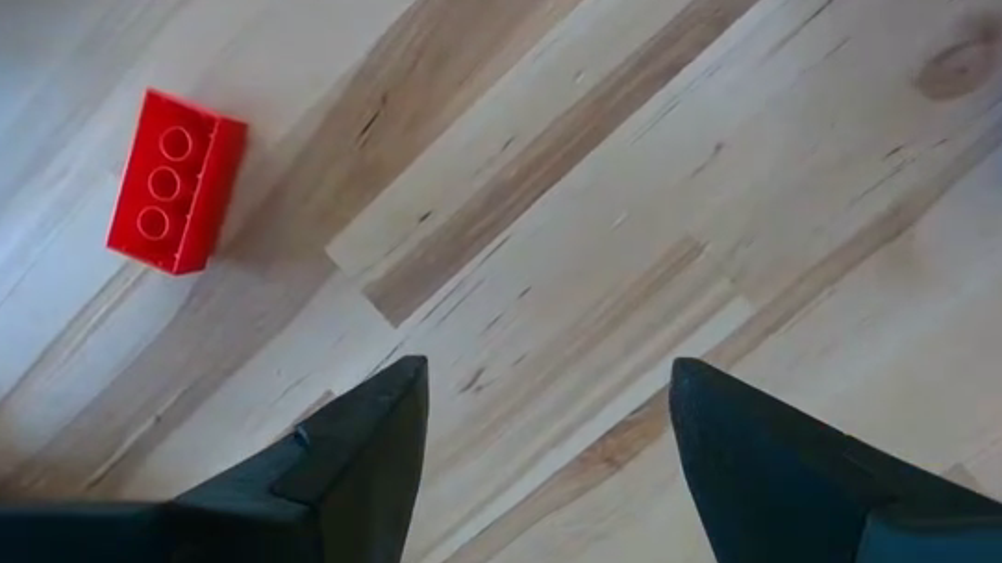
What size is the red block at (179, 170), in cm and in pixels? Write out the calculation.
True size ≈ 6.4 cm
Edge pixels: (152, 266), (198, 108)
Size in pixels = √((198 − 152)² + (266 − 108)²) = 165 px
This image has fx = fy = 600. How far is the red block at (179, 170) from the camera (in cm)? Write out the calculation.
Depth = focal length × true size ÷ size in pixels = 600 × 6.4 ÷ 165 = 23.3 cm
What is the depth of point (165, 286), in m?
0.257
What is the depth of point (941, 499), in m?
0.061
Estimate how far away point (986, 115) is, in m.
0.214
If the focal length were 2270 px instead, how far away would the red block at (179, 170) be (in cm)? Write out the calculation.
Depth = focal length × true size ÷ size in pixels = 2270 × 6.4 ÷ 165 = 88.0 cm
